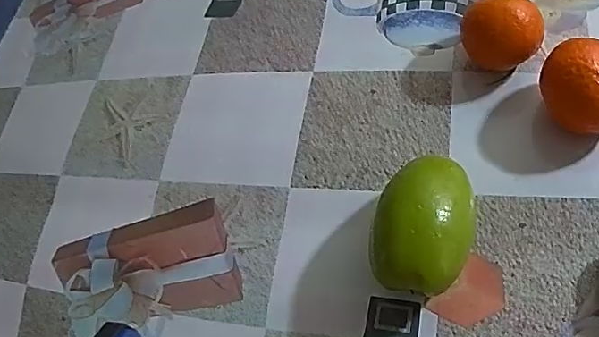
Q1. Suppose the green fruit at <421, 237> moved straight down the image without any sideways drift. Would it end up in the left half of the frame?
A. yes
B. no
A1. B

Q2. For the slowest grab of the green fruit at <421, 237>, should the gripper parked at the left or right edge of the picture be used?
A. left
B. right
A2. A

